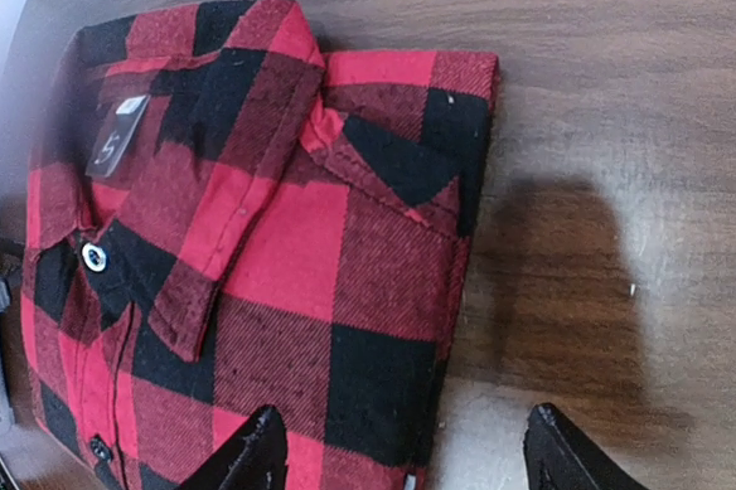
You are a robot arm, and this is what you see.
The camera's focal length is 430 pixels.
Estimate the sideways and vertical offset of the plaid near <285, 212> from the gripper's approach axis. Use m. 0.036 m left / 0.034 m up
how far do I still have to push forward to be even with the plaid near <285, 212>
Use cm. 5.0 cm
